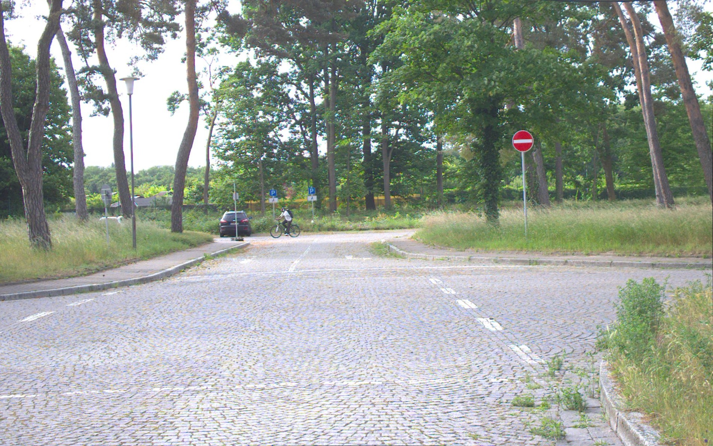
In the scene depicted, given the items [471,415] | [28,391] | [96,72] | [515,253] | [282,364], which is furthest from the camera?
[96,72]

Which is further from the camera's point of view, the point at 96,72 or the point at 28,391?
the point at 96,72

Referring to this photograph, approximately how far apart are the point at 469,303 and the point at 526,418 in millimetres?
9638

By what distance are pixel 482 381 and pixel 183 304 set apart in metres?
9.80

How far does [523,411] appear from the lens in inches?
366

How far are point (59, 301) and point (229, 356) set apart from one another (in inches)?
386

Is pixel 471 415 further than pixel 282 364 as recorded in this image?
No

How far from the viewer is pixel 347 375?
1113 cm

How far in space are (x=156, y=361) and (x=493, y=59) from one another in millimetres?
27474

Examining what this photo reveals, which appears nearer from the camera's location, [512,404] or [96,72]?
[512,404]

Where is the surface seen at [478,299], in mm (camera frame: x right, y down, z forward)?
(1889, 1219, 19347)

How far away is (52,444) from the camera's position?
8337 mm

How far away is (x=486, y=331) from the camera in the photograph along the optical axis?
14672 millimetres

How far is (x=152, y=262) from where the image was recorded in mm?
35226

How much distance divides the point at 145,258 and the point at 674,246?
49.1 feet

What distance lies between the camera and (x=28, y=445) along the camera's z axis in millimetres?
8296

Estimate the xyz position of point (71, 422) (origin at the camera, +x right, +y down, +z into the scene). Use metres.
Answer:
(-2.06, 1.47, 9.26)

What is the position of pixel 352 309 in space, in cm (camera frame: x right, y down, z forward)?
(-2, 128, 1799)

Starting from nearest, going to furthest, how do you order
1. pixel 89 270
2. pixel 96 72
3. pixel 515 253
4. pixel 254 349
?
pixel 254 349
pixel 89 270
pixel 515 253
pixel 96 72

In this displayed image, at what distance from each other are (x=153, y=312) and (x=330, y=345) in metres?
5.59

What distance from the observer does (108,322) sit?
56.4 feet

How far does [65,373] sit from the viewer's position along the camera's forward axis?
11971mm

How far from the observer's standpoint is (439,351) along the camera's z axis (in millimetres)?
12860
